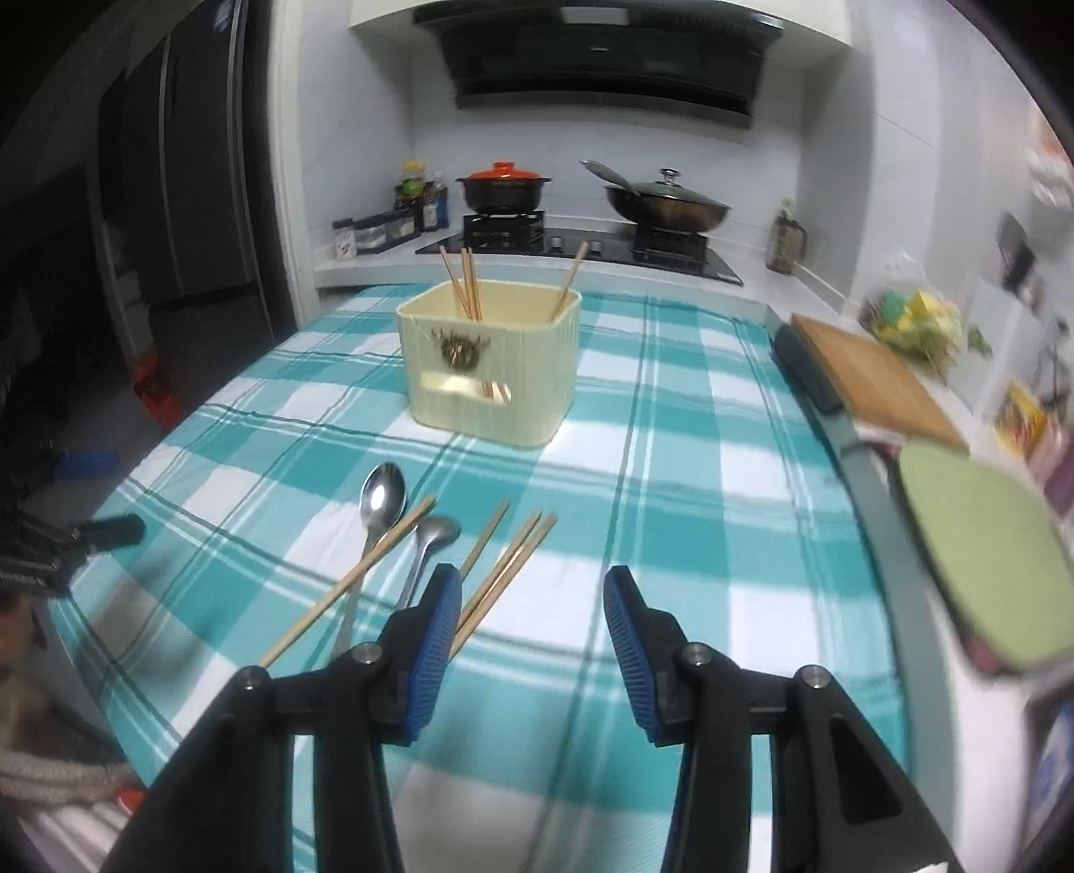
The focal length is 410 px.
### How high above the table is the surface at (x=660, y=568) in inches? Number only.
0.0

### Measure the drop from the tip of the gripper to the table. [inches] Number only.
5.4

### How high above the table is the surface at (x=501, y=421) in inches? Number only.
1.0

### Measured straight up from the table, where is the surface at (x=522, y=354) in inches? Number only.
3.9

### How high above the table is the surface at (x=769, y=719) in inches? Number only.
6.7

